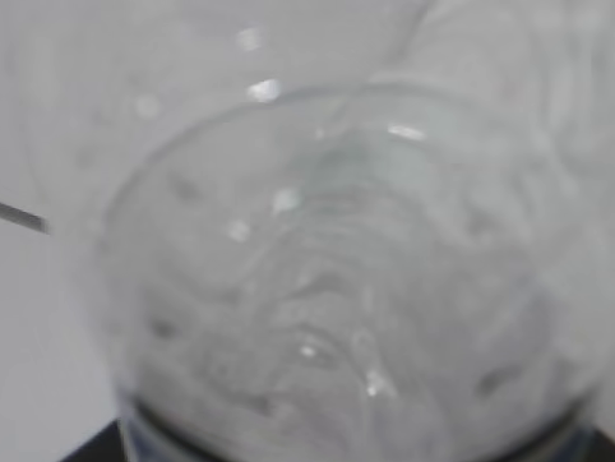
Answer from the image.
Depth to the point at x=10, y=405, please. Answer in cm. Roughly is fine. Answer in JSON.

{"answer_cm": 40}

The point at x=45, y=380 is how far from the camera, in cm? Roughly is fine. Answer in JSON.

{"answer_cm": 40}

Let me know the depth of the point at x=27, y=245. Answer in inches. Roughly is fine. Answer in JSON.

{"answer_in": 15}

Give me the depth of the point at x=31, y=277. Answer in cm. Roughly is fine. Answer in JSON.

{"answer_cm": 38}

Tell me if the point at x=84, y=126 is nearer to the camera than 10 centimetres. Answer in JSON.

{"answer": false}

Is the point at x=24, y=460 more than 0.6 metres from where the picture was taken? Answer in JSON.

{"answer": false}

